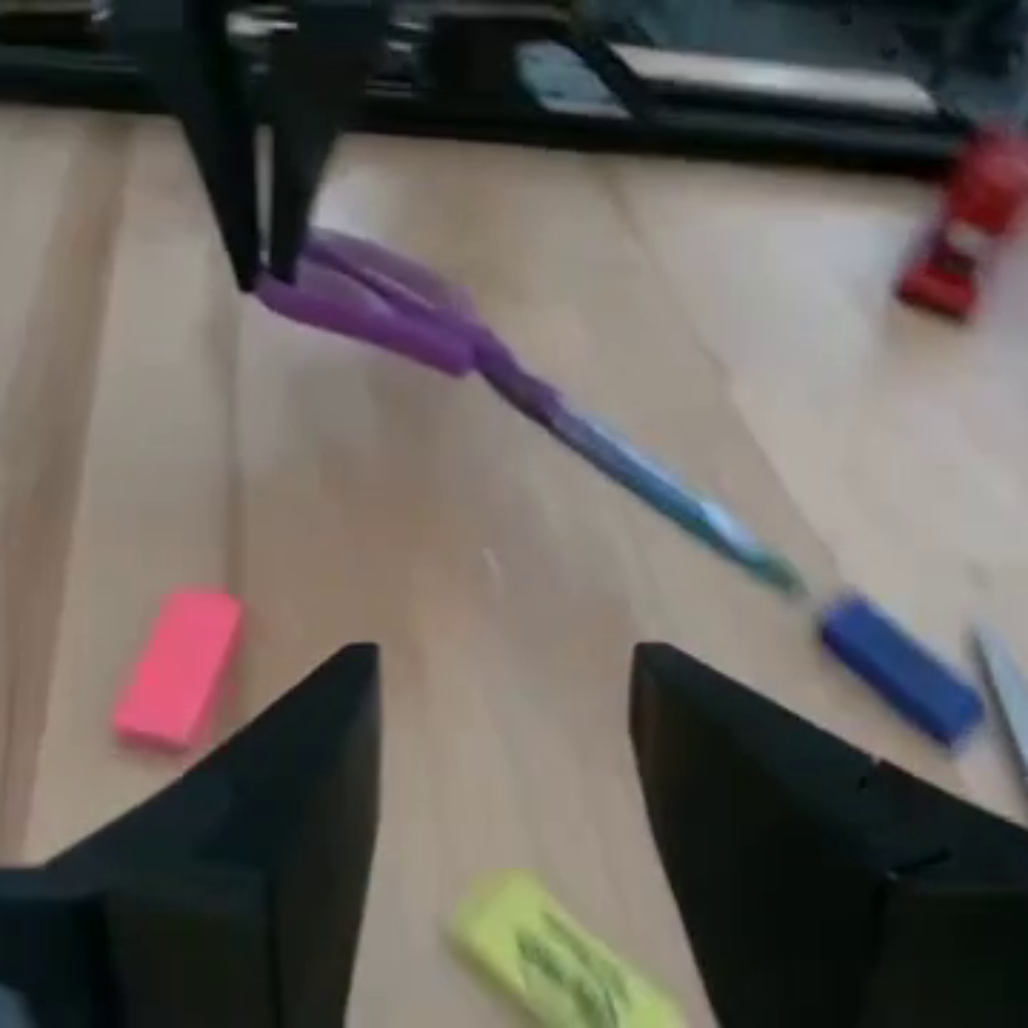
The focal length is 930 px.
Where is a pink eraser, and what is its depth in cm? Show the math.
Position in the image: (161, 715)
Edges: (144, 652), (217, 685)
Size in the image = √((217 − 144)² + (685 − 652)²) = 80 px
Physical size ≈ 2.0 cm
Distance = focal length × physical size / size in the image = 930 × 2.0 / 80 = 23.2 cm
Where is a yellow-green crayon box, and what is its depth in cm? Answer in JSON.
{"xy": [578, 986], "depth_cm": 18.5}
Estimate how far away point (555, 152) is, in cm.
49.7
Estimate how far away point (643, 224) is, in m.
0.453
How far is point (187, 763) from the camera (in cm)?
21.5
